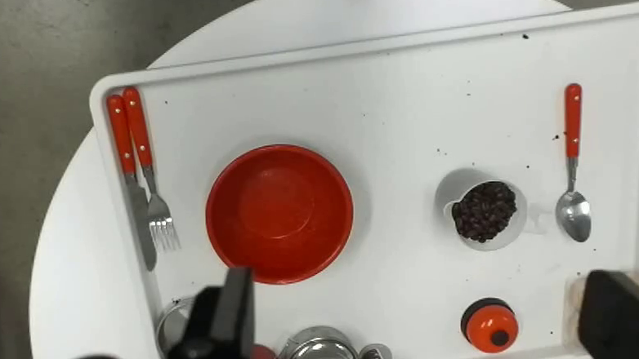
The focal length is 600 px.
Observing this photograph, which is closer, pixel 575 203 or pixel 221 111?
pixel 221 111

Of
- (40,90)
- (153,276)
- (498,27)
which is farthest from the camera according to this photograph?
(40,90)

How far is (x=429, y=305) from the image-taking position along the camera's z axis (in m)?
0.768

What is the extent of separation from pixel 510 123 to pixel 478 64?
8.2 centimetres

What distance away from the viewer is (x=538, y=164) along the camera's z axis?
2.418ft

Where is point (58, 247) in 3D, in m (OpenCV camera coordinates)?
(-0.319, 0.084, 0.722)

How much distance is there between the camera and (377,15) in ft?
2.245

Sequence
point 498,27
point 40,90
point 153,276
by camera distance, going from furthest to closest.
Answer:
point 40,90 > point 153,276 > point 498,27

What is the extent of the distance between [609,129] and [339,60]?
33.6 centimetres

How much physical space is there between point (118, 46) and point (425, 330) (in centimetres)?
104.4

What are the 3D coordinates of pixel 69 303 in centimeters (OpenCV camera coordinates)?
(-31.5, 15.7, 74.0)

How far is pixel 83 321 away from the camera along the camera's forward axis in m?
0.747

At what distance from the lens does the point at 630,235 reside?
770 mm

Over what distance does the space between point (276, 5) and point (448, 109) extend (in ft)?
0.750

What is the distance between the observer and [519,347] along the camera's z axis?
79.6 centimetres

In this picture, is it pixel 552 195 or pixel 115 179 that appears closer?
pixel 115 179

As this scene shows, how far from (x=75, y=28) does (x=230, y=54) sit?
0.908 m

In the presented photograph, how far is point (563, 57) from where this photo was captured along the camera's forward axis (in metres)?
0.709

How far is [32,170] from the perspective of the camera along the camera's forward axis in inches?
58.69

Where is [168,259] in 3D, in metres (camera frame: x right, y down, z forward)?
(-0.187, 0.099, 0.732)

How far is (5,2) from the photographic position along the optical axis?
1397 mm

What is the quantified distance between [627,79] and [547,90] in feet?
0.316

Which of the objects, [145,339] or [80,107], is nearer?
[145,339]
